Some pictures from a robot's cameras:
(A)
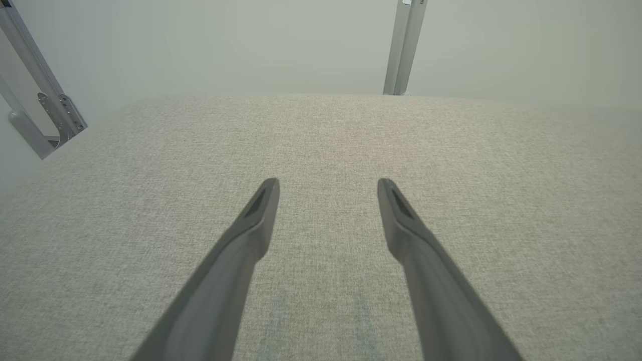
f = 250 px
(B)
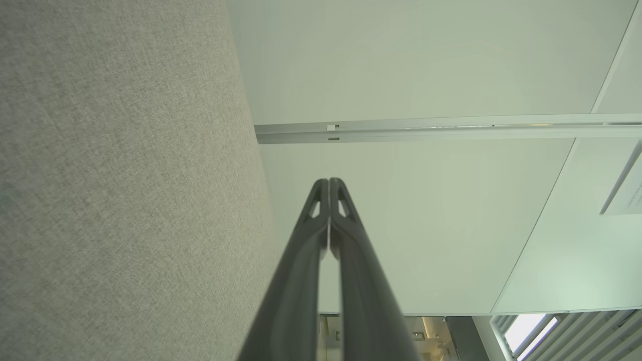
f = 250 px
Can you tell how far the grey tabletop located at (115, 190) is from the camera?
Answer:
14.9 cm
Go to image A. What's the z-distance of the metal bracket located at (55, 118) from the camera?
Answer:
69.1 cm
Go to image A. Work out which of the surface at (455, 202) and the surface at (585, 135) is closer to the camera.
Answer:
the surface at (455, 202)
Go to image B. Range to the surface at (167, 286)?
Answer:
19.1 cm
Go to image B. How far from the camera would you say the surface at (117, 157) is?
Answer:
15.1 cm
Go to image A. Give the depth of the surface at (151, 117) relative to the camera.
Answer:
33.6 cm
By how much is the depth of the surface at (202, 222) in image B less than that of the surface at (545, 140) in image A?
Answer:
4.7 cm
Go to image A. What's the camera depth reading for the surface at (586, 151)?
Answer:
27.0 cm
